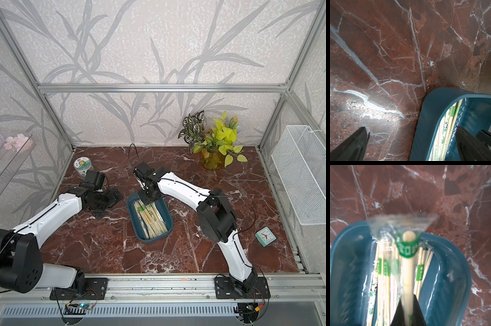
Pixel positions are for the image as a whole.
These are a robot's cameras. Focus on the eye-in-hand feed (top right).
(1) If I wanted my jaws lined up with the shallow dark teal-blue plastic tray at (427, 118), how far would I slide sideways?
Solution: right: 2.9 cm
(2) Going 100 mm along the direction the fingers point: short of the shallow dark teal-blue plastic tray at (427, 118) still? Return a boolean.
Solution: false
